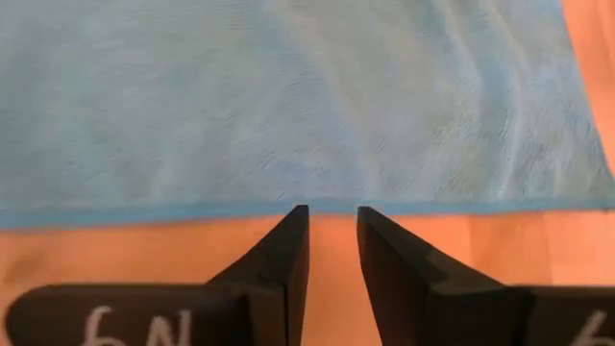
Prompt: For this photo, is the surface at 541,21 or the surface at 172,183 closer to the camera?
Response: The surface at 172,183 is closer.

Prompt: What is the distance between the camera and the surface at 132,28?
Response: The surface at 132,28 sits about 13.4cm away.

Prompt: What distance separates the surface at 32,30 from the surface at 541,21?
Response: I'd say 28.1cm.

